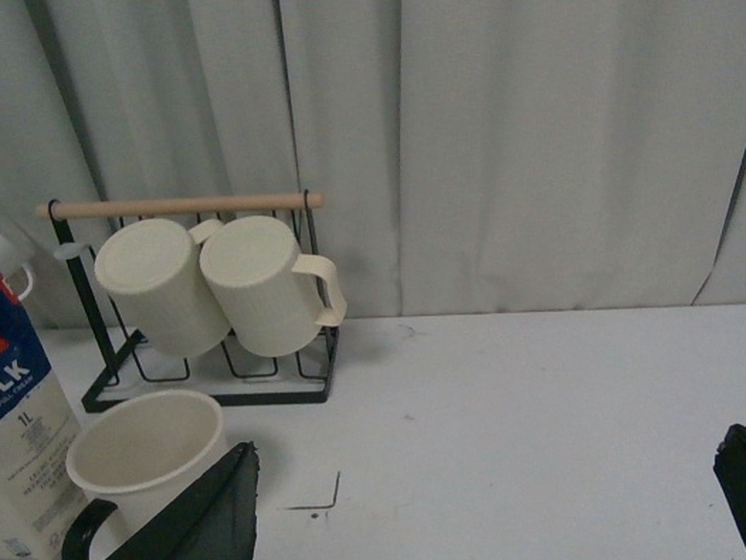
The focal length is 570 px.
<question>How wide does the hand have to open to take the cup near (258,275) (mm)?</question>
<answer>85</answer>
